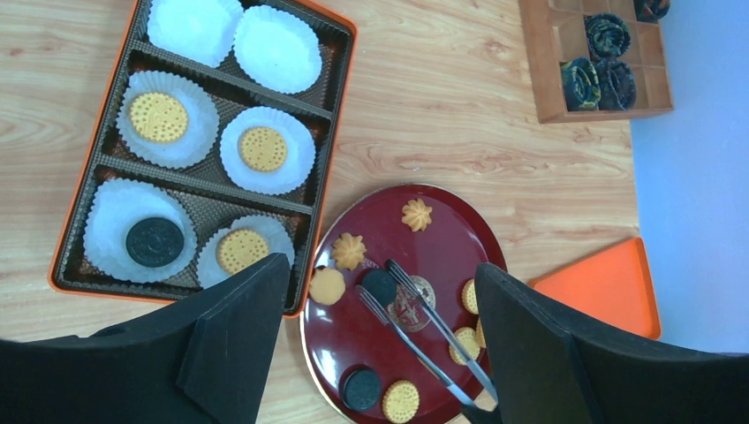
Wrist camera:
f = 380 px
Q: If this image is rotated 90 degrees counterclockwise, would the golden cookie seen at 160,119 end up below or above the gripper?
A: below
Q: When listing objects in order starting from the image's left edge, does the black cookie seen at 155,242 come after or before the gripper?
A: before
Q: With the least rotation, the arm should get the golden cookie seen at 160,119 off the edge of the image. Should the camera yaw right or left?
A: right
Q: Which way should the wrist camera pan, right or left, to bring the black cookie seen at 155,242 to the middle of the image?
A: left
